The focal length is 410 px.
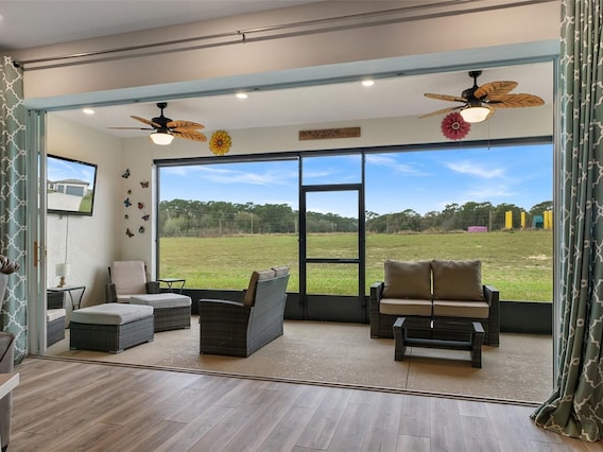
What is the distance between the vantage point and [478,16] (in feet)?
9.42

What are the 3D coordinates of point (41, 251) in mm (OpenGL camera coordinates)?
(-2639, -264, -4210)

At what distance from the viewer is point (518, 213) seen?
5763 mm

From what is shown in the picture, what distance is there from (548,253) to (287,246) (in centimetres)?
373

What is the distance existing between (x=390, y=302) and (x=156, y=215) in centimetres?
429

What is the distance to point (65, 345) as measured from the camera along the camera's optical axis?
4.74 m

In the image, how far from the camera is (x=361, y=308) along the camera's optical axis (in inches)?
240

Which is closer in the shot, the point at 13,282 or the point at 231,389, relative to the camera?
the point at 231,389

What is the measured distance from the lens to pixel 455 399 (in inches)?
122

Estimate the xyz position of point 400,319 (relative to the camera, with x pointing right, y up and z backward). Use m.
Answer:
(1.05, -0.99, -4.37)

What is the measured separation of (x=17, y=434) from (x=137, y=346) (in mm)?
2164

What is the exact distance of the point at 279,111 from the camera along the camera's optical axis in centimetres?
577

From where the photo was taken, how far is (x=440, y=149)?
5973mm

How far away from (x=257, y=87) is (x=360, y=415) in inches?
109

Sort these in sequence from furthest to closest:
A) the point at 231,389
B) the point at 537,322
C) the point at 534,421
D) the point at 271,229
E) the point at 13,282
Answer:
the point at 271,229 > the point at 537,322 > the point at 13,282 > the point at 231,389 > the point at 534,421

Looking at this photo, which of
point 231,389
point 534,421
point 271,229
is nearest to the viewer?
point 534,421

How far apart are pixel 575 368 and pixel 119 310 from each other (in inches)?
169

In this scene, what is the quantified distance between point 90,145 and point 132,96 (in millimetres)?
3066

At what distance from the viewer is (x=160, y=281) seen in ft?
21.3

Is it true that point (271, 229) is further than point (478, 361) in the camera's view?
Yes

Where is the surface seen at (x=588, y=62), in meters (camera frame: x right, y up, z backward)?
(1.78, 1.02, -2.57)

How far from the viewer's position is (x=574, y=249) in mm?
2618

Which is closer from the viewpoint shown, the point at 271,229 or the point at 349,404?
the point at 349,404
